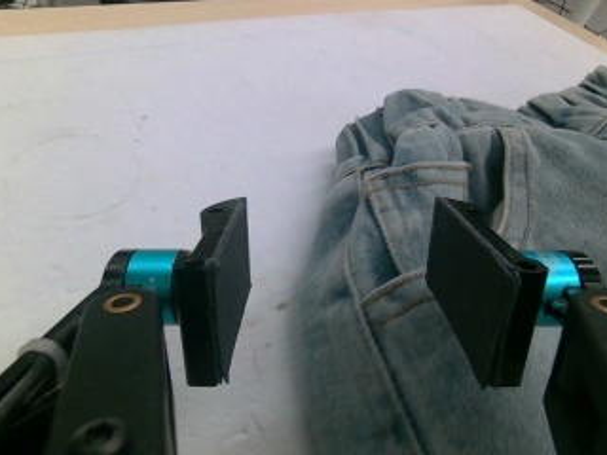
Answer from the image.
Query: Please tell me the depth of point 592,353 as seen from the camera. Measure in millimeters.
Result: about 61mm
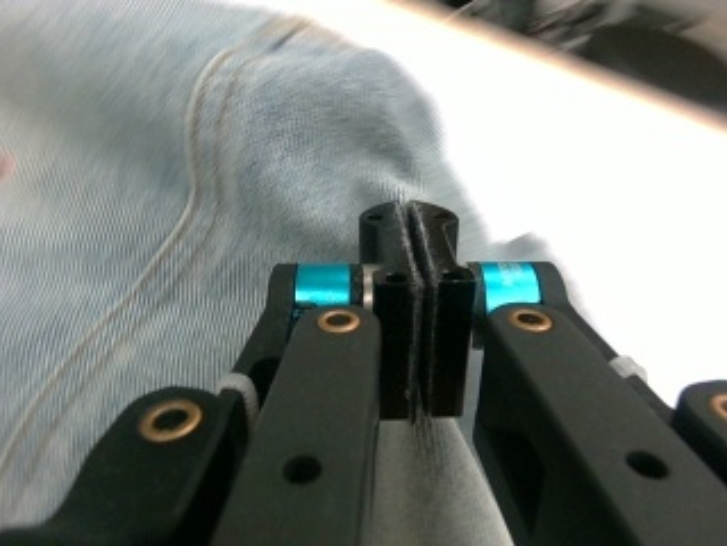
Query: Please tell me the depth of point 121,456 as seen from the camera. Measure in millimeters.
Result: about 53mm
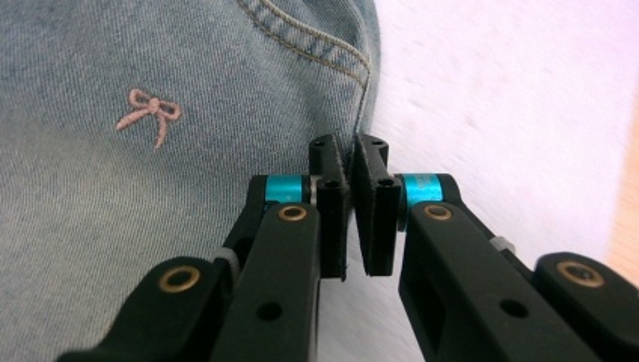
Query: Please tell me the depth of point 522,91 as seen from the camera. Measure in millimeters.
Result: about 146mm
